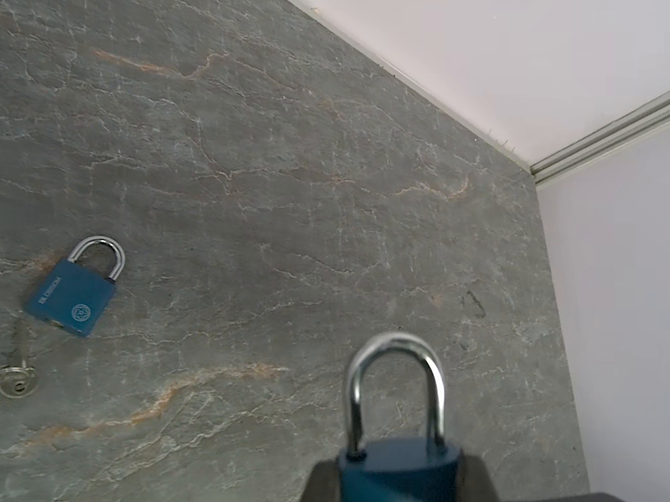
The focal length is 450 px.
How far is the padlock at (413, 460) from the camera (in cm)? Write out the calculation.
True size ≈ 2.4 cm
Edge pixels: (338, 457), (457, 463)
Apparent size = √((457 − 338)² + (463 − 457)²) = 119 px
Distance = focal length × true size / apparent size = 450 × 2.4 / 119 = 9.1 cm
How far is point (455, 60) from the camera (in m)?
0.674
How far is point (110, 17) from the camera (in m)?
0.379
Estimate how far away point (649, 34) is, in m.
0.653
